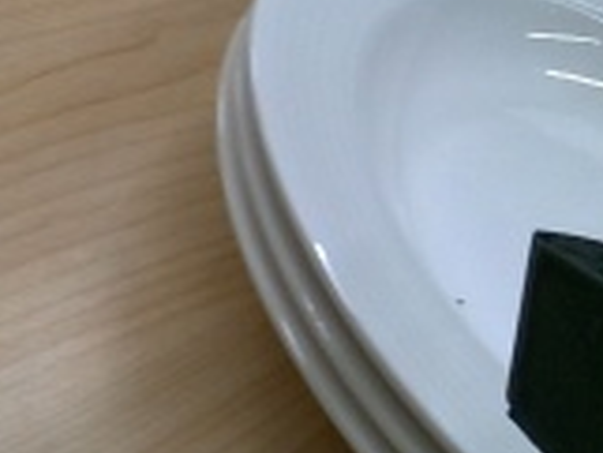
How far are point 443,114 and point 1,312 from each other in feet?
0.415

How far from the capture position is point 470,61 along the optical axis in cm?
23.6

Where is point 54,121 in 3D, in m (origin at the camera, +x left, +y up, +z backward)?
(0.063, 0.027, -0.202)

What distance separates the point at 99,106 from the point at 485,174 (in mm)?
103

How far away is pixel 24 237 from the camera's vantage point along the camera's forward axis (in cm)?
17.8

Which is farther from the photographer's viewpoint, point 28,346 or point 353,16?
point 353,16

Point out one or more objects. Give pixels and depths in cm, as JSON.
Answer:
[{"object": "top plate", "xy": [578, 121], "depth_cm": 25.4}]

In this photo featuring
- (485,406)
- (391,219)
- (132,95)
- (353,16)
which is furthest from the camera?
(132,95)

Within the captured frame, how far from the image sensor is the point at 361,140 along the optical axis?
17.4 cm

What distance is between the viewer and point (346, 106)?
176 millimetres

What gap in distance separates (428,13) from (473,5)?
0.018 meters

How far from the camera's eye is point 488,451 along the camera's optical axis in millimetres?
132

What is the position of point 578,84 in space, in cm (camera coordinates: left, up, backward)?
(-7.7, 4.1, -25.5)

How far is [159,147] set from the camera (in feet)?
0.697

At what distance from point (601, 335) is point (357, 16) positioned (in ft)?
0.411

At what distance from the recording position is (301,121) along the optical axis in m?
0.163

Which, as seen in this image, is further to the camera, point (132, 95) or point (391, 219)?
point (132, 95)

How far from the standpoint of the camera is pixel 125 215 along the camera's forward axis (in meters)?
0.195
